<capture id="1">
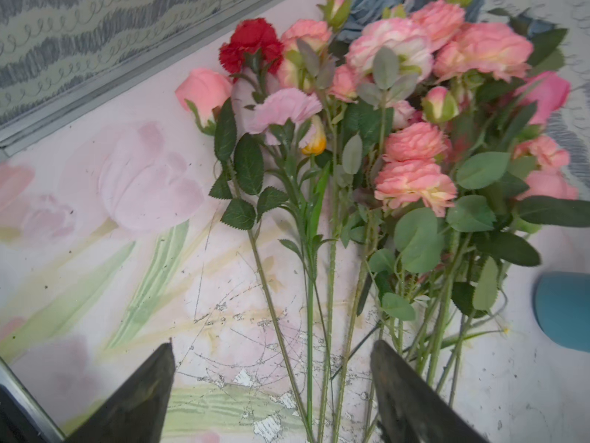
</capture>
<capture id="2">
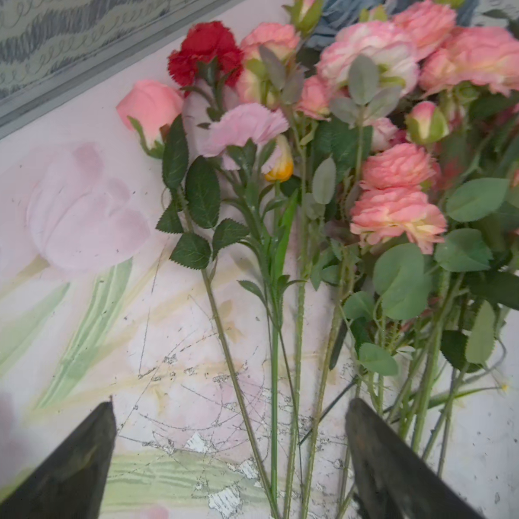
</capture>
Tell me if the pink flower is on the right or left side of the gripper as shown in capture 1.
Right.
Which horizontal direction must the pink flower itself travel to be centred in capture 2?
Left.
